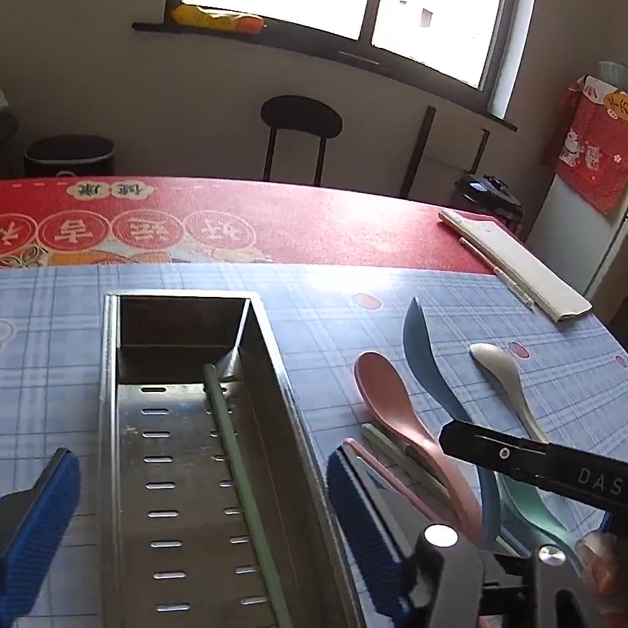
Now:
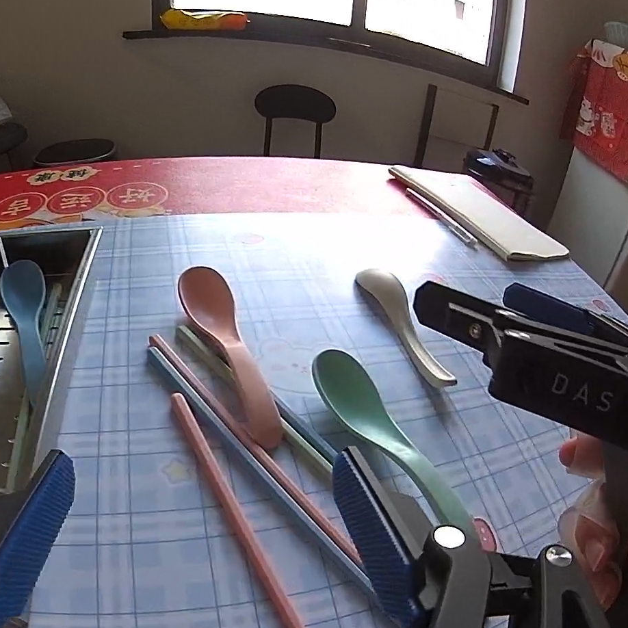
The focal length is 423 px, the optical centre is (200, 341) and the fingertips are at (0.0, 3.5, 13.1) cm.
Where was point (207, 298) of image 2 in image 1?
[385, 391]
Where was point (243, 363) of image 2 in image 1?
[448, 466]
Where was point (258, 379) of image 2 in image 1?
[465, 483]
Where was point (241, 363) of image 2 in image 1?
[446, 467]
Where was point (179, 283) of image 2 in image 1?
[355, 372]
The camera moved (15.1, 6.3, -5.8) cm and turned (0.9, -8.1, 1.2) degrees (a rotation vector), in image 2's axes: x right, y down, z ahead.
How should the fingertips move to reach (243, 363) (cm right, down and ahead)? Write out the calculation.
In image 1: (448, 466)
Lens distortion: too large to triangulate
Depth ≈ 23.8 cm
Right of the camera = (x - centre x) * depth / focal length = (243 - 200) * 23.8 / 423 = 2.4 cm
Down from the camera = (y - centre y) * depth / focal length = (363 - 341) * 23.8 / 423 = 1.2 cm
From the fingertips = (right, down, depth) - fingertips = (2.4, 1.2, 23.8) - (0.0, 3.5, 13.1) = (2.4, -2.3, 10.7) cm
Between the fingers? no
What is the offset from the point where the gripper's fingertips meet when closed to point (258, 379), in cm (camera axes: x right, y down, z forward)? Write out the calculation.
In image 1: (465, 483)
Lens distortion: too large to triangulate
Depth ≈ 23.0 cm
Right of the camera = (x - centre x) * depth / focal length = (258 - 200) * 23.0 / 423 = 3.2 cm
Down from the camera = (y - centre y) * depth / focal length = (379 - 341) * 23.0 / 423 = 2.1 cm
From the fingertips = (right, down, depth) - fingertips = (3.2, 2.1, 23.0) - (0.0, 3.5, 13.1) = (3.2, -1.4, 9.9) cm
Between the fingers? no
